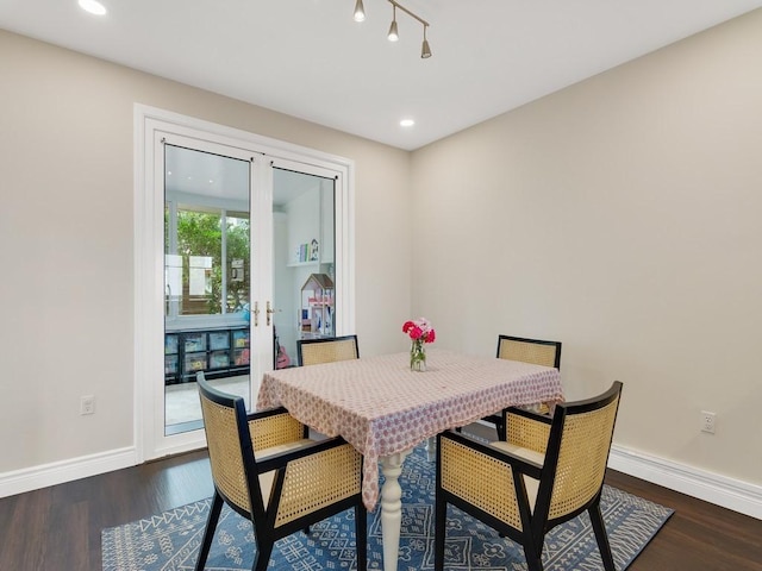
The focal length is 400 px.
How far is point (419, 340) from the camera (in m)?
2.238
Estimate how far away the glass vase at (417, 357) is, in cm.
225.2
